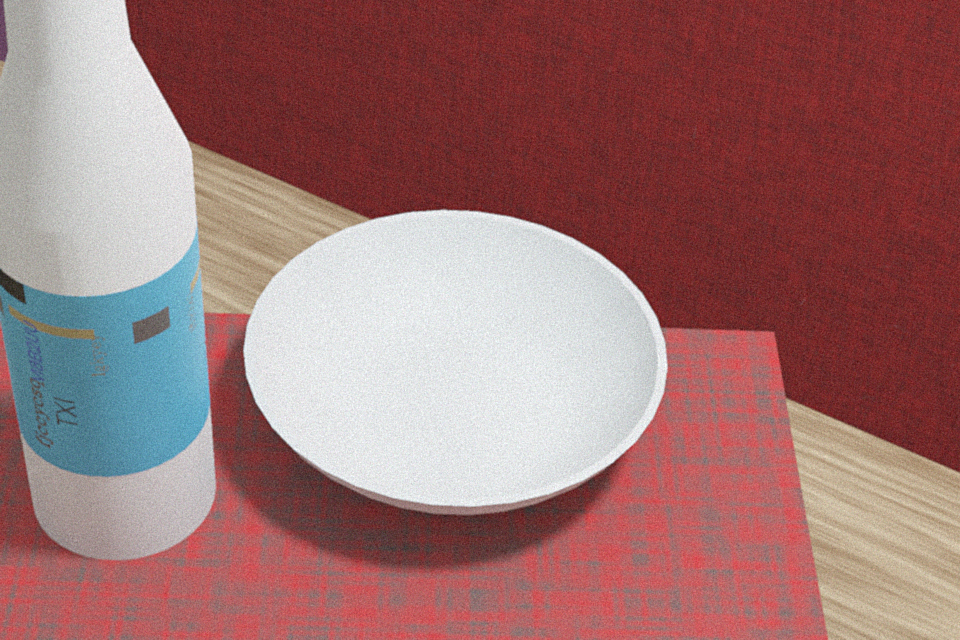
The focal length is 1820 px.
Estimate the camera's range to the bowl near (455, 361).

65.3 cm.

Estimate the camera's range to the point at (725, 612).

58.1 cm.

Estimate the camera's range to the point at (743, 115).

103.6 cm.

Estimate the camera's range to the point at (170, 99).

129.2 cm.

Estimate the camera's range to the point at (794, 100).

101.1 cm.

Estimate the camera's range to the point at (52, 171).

48.3 cm.

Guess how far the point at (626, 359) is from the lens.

63.4 cm.

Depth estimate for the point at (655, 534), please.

60.4 cm.

